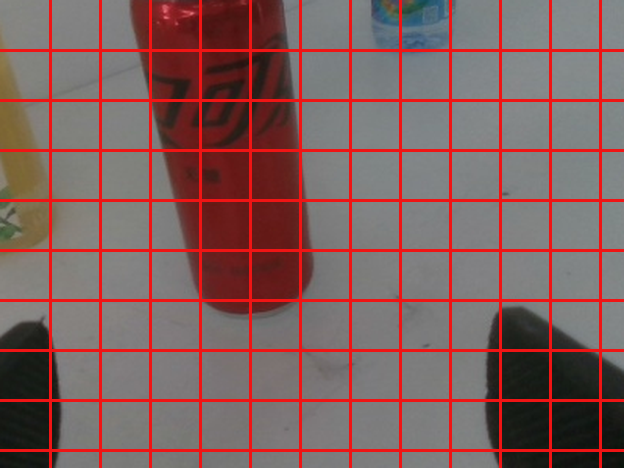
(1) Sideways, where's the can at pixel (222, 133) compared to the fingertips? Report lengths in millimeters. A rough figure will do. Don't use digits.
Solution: Left: thirteen millimetres
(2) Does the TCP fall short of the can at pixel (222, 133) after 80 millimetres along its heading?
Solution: Yes
